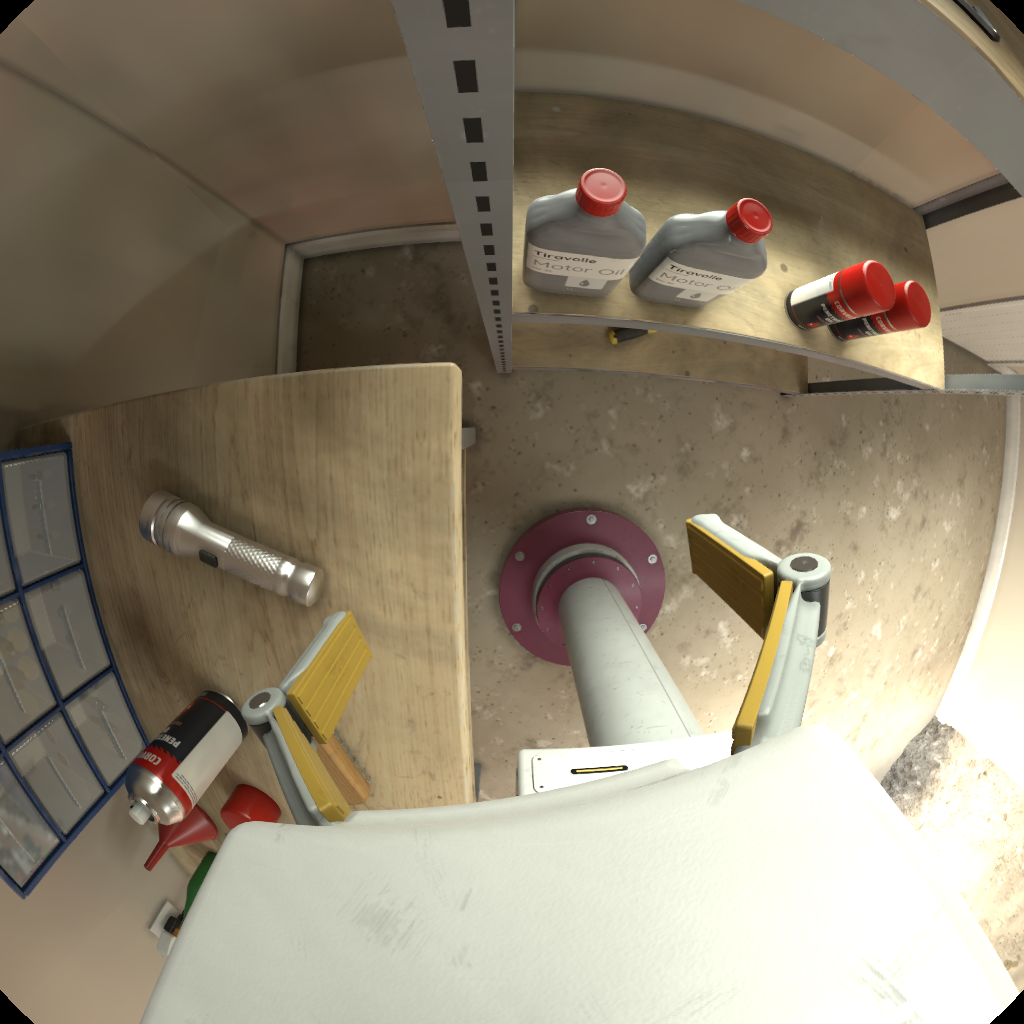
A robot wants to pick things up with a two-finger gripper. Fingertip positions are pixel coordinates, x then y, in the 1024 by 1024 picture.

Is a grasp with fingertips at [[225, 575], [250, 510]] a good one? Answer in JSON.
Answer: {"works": true}

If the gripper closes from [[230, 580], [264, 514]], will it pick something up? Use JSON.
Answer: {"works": true}

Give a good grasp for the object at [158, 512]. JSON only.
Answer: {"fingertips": [[229, 575], [232, 505]]}

